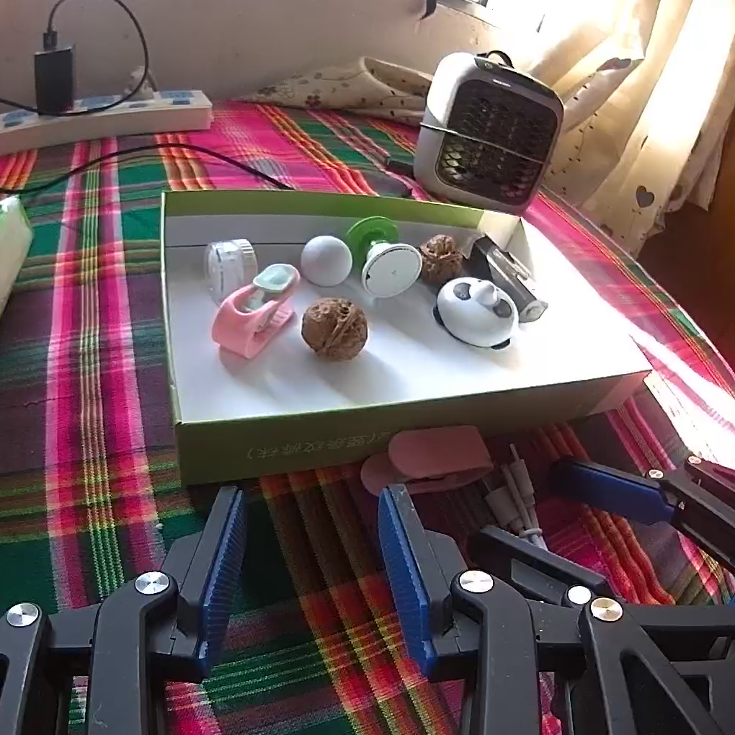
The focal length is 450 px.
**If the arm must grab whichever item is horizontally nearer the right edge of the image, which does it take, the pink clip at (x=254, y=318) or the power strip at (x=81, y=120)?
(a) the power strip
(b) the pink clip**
b

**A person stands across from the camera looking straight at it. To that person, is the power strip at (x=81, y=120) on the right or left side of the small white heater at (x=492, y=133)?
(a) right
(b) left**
a

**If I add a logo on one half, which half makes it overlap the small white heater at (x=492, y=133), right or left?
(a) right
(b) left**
a

